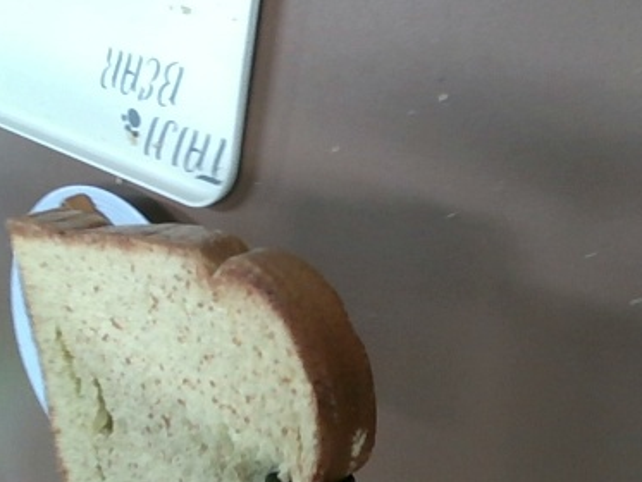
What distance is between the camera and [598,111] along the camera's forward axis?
0.29 m

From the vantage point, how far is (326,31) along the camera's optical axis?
371mm

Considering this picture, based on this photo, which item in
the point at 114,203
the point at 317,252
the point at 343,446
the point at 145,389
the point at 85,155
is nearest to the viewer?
the point at 343,446

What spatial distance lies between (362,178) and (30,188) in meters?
0.33

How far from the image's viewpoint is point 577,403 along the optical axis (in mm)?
315

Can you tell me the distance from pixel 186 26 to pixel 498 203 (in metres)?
0.23

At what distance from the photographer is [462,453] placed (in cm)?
35.8

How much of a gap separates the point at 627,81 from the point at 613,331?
112mm

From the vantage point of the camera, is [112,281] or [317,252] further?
[317,252]

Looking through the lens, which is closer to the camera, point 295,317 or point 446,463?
point 295,317

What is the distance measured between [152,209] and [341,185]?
165mm

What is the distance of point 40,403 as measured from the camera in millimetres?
620

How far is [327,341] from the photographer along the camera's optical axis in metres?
0.15

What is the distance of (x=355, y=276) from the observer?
0.38 meters

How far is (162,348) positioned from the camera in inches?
7.19

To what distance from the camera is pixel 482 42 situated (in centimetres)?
31.8

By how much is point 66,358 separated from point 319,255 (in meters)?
0.20

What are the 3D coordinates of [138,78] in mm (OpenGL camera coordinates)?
(-124, 111, -464)

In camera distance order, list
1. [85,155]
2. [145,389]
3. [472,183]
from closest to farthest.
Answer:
[145,389] → [472,183] → [85,155]

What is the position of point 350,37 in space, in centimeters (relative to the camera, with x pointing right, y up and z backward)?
(1.6, 11.0, -36.2)

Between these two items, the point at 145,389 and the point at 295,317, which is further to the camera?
the point at 145,389

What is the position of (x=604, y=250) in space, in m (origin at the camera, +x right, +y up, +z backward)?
(0.130, -0.004, -0.297)

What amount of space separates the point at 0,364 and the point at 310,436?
1.954 feet
